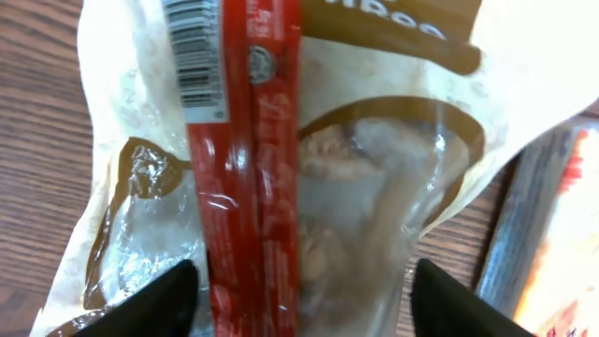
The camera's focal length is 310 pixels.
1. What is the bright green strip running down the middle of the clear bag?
The strip is dark red, not green.
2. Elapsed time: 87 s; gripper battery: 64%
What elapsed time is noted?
87 s
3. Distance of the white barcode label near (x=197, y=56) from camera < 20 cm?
yep
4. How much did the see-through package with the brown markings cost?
The photo can't show its price.
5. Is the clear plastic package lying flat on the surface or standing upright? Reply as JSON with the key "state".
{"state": "lying flat"}
